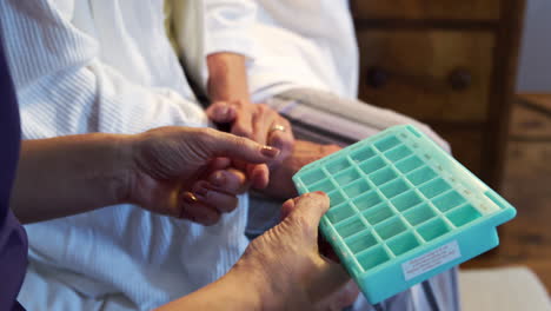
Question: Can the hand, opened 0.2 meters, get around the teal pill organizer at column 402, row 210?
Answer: yes

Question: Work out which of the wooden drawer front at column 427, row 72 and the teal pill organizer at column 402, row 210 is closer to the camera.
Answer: the teal pill organizer

